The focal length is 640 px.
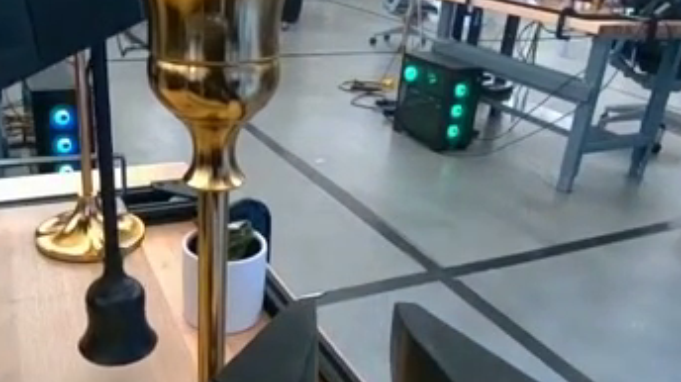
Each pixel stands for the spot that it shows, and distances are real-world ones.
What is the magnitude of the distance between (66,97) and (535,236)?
203.2cm

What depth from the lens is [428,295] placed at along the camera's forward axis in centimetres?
226.8

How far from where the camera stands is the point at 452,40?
412.6 cm

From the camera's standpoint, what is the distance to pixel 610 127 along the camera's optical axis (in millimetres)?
3593

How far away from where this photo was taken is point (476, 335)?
2.07m

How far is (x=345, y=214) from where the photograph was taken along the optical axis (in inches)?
111.04

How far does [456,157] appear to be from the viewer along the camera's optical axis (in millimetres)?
3622

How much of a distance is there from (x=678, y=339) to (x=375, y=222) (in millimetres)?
1201

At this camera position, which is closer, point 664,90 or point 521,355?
point 521,355

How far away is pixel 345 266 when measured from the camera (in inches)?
95.03

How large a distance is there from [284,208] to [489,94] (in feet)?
5.33

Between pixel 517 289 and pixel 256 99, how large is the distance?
237.0cm

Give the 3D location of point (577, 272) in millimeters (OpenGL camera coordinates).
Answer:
(913, -317, -2538)

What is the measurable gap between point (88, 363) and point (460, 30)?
165.55 inches

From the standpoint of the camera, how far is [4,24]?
202 mm

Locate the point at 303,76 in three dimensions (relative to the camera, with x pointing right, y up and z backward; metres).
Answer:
(-0.294, 0.892, -5.055)

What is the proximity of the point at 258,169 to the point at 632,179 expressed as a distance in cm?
202.1

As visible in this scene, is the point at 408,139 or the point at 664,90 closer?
the point at 664,90

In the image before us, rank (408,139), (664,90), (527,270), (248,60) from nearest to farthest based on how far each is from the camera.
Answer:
(248,60), (527,270), (664,90), (408,139)

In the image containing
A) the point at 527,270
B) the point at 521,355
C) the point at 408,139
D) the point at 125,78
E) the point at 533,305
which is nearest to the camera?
the point at 521,355

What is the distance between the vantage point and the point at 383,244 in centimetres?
259.2

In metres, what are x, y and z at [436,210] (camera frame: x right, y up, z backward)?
(0.430, -0.092, -2.951)

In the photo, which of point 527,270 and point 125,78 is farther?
point 125,78
